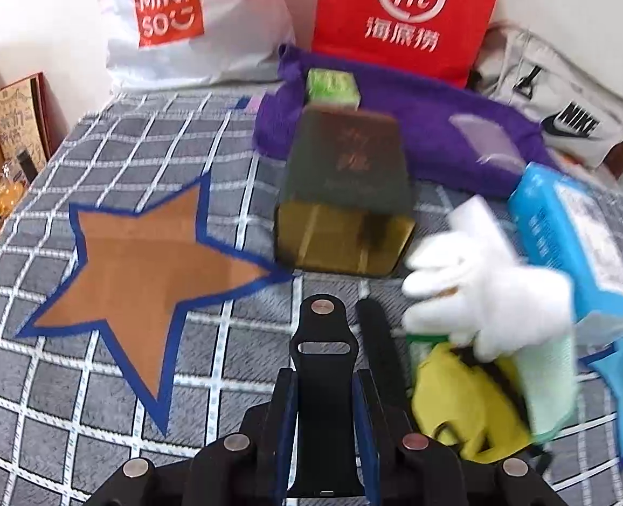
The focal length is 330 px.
The orange star at pixel [140, 266] has a depth from the camera of 204 mm.
From the white glove at pixel [485, 288] to the purple towel at pixel [437, 131] it is 266 mm.
The purple towel at pixel [437, 131] sits 358 mm from the camera.
The white glove at pixel [485, 288] lies at roughly 156 mm from the camera.
The mint cloth at pixel [550, 379] sits 138 mm from the camera.
In camera coordinates, the spot at pixel [506, 453] has a depth of 136 mm.
